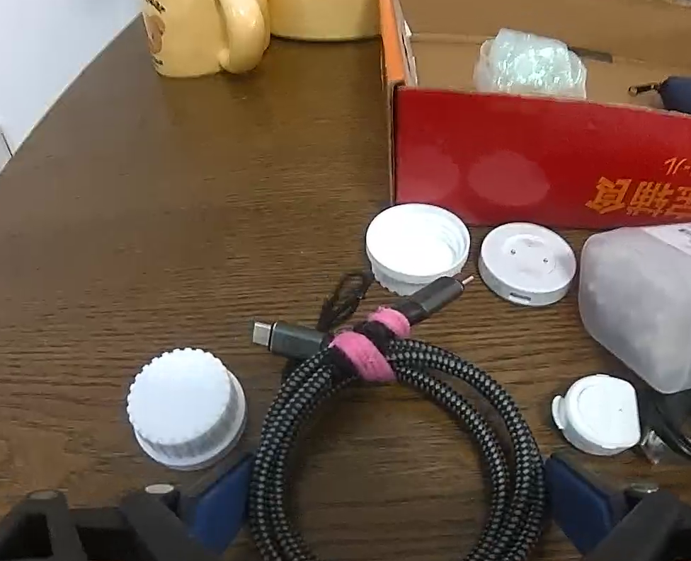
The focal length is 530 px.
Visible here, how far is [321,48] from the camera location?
15.04 inches

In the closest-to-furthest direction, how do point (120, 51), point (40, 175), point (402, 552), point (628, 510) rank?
point (628, 510) < point (402, 552) < point (40, 175) < point (120, 51)

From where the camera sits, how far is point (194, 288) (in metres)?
0.219

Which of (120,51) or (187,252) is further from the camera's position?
(120,51)

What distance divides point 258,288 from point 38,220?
153mm

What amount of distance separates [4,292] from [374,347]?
0.196 meters

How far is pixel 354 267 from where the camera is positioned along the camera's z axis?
22.1 centimetres

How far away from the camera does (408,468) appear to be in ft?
0.525

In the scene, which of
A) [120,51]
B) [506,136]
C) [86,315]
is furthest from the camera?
[120,51]

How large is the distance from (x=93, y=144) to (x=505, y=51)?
0.843 feet

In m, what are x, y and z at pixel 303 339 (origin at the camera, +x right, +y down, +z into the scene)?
(-0.014, 0.019, 0.171)

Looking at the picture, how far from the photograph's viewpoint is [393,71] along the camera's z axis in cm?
19.1

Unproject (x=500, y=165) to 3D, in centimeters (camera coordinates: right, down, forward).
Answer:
(6.1, -4.7, 20.4)

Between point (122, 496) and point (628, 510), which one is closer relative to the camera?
point (628, 510)

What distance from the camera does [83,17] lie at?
60.1cm

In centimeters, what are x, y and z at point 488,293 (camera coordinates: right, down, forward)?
(5.7, 0.5, 20.7)

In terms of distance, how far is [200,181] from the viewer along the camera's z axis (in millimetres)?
271

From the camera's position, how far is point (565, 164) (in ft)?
0.655

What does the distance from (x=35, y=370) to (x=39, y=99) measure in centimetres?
68.7

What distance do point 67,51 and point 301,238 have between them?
2.112 feet

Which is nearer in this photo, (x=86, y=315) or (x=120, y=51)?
(x=86, y=315)

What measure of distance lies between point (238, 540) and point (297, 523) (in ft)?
0.063

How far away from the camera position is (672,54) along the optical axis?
36.2 cm
